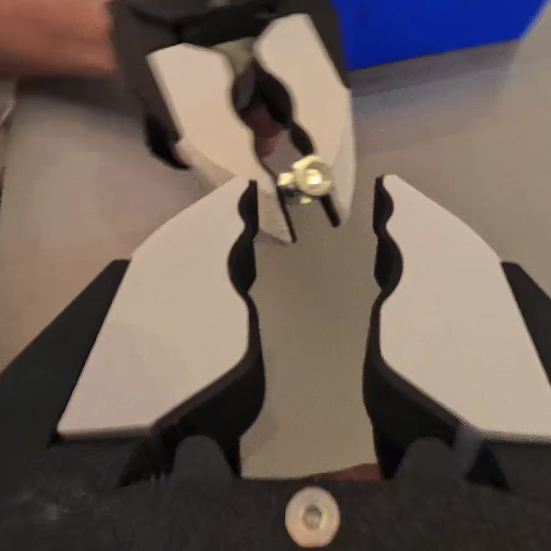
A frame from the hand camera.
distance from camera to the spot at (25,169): 13 inches
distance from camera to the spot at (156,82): 7 inches
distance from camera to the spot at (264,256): 12 inches
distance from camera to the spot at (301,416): 10 inches
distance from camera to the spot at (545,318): 3 inches
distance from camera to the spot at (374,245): 12 inches
